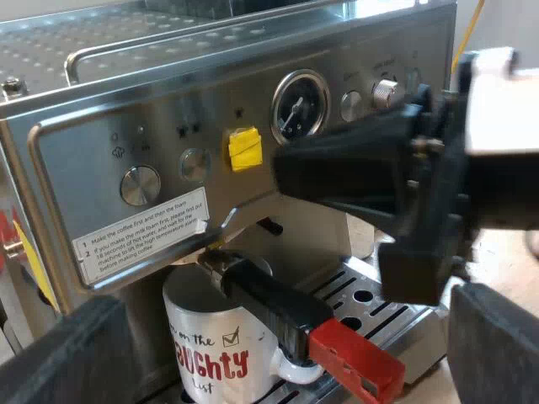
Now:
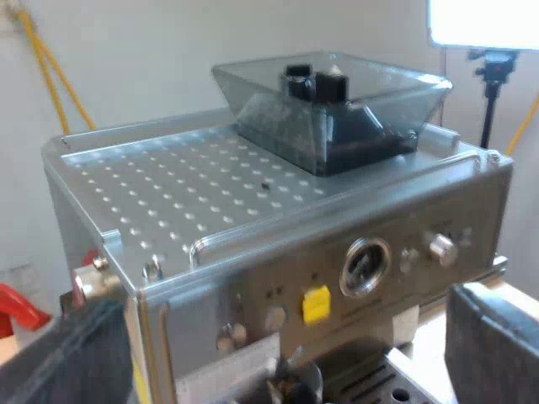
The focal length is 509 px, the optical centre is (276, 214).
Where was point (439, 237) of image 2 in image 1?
[383, 82]
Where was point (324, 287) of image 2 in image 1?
[253, 128]
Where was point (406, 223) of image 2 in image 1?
[343, 55]
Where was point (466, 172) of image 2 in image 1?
[407, 3]
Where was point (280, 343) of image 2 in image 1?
[208, 202]
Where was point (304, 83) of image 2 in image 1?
out of view
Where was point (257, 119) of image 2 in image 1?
out of view
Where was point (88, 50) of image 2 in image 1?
out of view
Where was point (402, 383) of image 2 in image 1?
[364, 286]
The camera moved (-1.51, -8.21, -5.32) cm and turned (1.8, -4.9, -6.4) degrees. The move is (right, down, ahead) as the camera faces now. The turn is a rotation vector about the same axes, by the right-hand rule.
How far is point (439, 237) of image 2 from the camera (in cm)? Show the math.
Same point in image 1: (383, 82)
Lens distortion: small
With the camera's turn undone = (383, 82) rotated by (-1.8, 4.9, 6.4) degrees = (442, 111)
Shift in y = 111 - 237 = -126 px
Pixels from centre = 111 - 214 = -103 px
Depth = (focal length * move down - pixels from centre * move ahead) / shift = (509 * (-8.21) - (-103) * (-5.32)) / (-126) = (-4178.89 - 547.96) / (-126) = -4726.85 / (-126) = 37.5 cm
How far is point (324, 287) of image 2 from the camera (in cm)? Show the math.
Same point in image 1: (253, 128)
Lens distortion: small
With the camera's turn undone = (253, 128) rotated by (-1.8, 4.9, 6.4) degrees = (305, 145)
Shift in y = 145 - 287 = -142 px
Pixels from centre = 145 - 214 = -69 px
Depth = (focal length * move down - pixels from centre * move ahead) / shift = (509 * (-8.21) - (-69) * (-5.32)) / (-142) = (-4178.89 - 367.08) / (-142) = -4545.97 / (-142) = 32.0 cm
